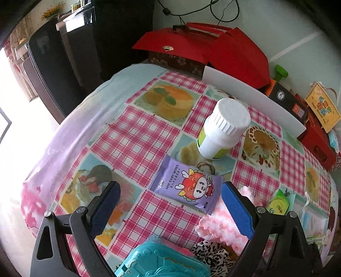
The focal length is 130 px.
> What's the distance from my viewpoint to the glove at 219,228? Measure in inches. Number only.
5.5
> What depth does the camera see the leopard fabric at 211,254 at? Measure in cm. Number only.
12.6
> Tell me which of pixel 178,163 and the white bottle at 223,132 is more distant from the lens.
pixel 178,163
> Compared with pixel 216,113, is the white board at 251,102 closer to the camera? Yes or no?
no
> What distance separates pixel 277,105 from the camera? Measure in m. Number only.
0.280
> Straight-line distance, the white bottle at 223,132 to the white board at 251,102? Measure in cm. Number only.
27.9
